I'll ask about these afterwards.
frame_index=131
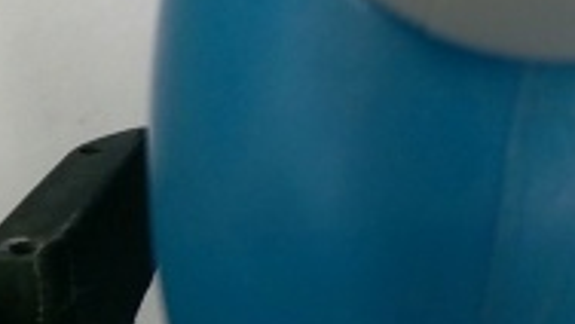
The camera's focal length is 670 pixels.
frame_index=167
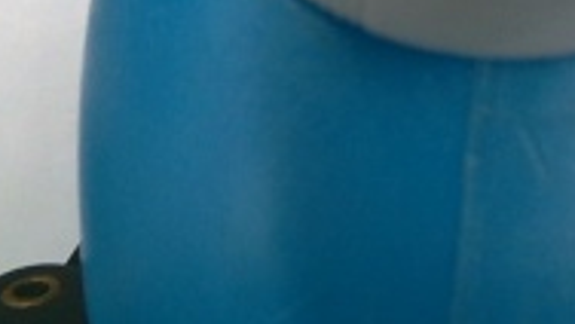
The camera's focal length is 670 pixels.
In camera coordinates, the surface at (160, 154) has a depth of 6.3 cm.
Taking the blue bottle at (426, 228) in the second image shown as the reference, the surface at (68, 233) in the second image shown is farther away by 15.5 cm.
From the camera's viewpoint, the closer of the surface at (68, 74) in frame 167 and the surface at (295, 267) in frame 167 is the surface at (295, 267) in frame 167.
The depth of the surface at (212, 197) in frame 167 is 6.1 cm.
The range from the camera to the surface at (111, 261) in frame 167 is 6.8 cm.
